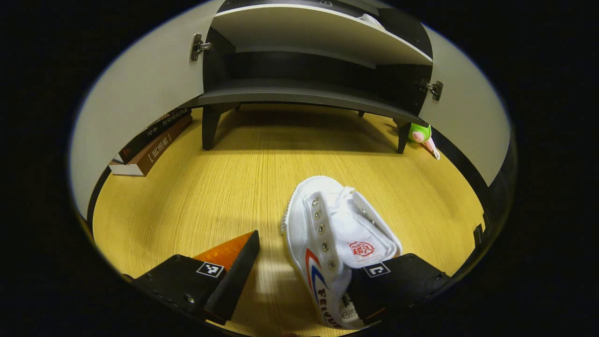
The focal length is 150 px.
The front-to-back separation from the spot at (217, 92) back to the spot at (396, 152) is six inches.
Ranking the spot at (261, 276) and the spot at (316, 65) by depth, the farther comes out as the spot at (316, 65).
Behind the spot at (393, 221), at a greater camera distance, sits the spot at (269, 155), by four inches.
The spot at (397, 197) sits nine inches from the camera.
